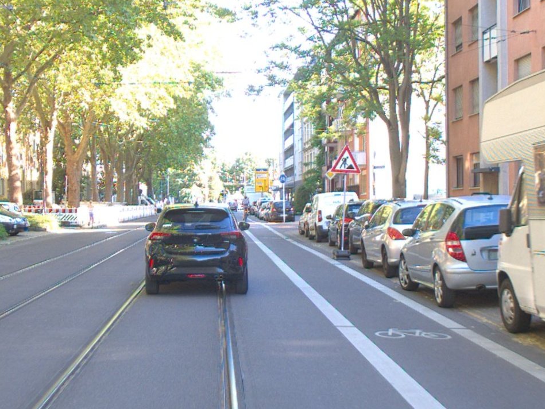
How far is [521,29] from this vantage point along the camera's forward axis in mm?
32913

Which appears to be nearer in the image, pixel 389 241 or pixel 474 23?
pixel 389 241

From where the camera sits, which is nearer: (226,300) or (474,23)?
(226,300)

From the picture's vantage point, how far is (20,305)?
45.3ft

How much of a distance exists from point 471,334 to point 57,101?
51.0 metres

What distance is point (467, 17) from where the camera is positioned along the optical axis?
3956 centimetres

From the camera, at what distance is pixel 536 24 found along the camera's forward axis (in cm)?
3134

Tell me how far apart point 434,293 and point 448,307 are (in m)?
1.94

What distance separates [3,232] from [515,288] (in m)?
29.8

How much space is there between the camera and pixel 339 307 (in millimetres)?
13576

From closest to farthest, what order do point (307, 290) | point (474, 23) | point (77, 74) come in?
point (307, 290), point (474, 23), point (77, 74)

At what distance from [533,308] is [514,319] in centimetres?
61

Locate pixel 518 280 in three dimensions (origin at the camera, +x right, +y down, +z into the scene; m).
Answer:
(2.94, 0.86, 11.18)

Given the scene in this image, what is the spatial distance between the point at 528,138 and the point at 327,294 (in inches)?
230

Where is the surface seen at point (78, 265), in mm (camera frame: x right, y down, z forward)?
(-4608, 1374, 21897)

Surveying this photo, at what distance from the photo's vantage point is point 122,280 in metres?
17.8

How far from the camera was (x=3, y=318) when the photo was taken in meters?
12.2

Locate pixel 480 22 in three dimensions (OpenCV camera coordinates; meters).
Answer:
(8.18, -6.82, 36.77)

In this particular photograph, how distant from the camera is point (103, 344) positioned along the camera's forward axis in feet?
32.9

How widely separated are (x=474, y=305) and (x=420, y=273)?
77.0 inches

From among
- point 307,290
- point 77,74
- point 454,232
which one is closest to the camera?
point 454,232

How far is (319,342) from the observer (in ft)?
33.0

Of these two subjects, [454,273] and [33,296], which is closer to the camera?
[454,273]
